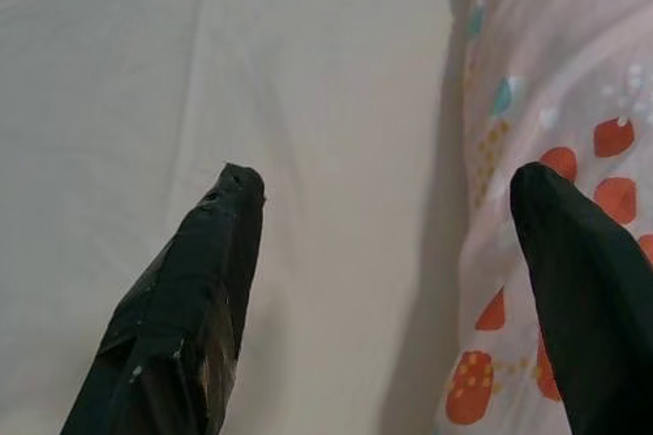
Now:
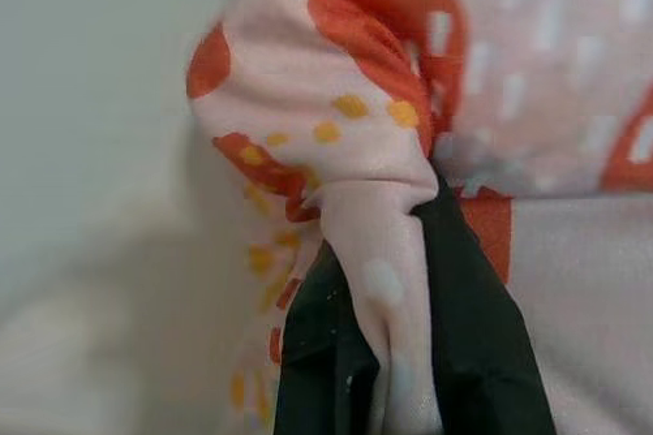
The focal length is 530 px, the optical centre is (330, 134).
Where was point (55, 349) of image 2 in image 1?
out of view
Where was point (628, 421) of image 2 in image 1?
out of view
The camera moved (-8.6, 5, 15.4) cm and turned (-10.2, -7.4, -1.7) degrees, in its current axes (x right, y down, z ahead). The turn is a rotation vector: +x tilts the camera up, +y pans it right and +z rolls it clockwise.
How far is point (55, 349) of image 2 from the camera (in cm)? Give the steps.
In image 1: out of view, so can't triangulate
Depth by eye: about 22.3 cm
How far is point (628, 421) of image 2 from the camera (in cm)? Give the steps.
In image 1: out of view, so can't triangulate
Depth by eye: about 7.7 cm
